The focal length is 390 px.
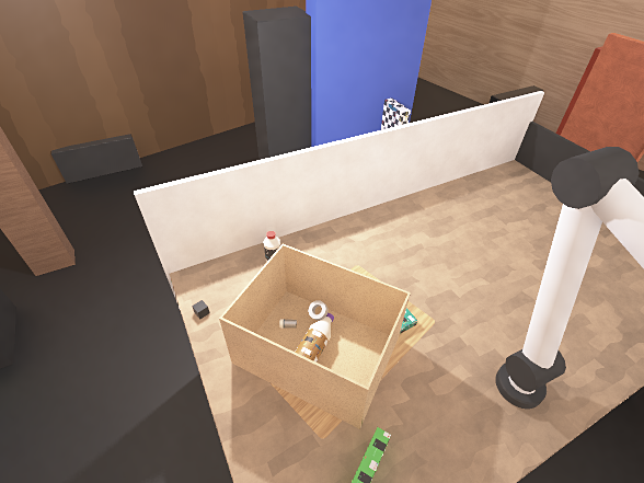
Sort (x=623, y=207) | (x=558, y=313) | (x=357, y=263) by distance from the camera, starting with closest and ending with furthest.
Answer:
(x=623, y=207), (x=558, y=313), (x=357, y=263)

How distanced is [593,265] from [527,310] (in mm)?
387

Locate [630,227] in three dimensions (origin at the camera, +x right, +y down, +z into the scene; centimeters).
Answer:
(53.3, -2.4, 65.6)

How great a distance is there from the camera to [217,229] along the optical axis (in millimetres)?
1338

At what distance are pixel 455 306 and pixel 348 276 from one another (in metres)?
0.42

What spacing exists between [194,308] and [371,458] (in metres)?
0.67

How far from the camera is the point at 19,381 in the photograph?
1.81 m

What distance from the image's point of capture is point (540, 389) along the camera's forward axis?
3.398ft

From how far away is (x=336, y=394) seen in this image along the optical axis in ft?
3.04

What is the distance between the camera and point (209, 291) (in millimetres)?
1306

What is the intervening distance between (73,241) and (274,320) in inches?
75.01

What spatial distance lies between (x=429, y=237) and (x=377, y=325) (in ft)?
1.64

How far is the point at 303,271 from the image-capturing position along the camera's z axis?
1188 mm

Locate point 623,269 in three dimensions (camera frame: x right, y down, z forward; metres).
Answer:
(1.112, 0.105, 1.402)

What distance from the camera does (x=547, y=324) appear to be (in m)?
0.88

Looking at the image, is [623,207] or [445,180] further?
[445,180]

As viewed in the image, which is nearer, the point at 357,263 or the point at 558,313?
the point at 558,313

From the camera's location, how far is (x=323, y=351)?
45.19 inches

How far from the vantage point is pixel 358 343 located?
3.830ft

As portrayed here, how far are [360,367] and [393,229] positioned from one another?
62.1 centimetres

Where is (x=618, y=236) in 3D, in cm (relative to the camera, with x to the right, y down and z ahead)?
(53.2, -1.0, 68.2)

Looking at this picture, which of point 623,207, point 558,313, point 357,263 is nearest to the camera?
point 623,207
